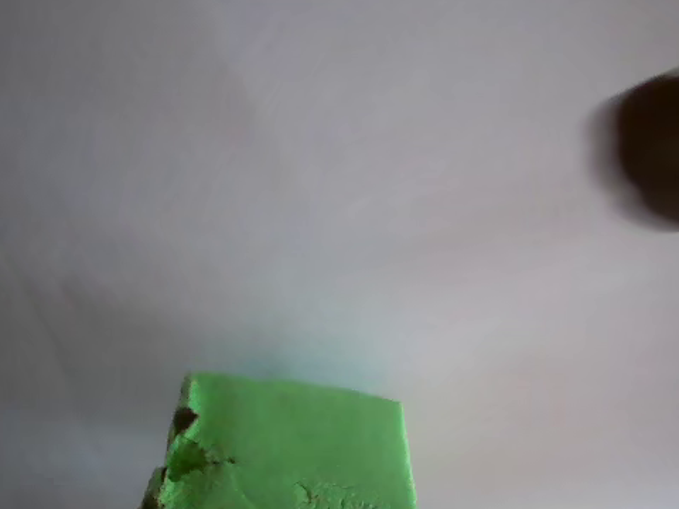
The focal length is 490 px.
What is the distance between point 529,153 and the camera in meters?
0.102

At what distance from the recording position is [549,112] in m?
0.099

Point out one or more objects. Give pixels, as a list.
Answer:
- colored block [296, 489]

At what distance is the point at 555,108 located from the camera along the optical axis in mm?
99

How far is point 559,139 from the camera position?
3.96 inches

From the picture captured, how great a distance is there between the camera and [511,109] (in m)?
0.100
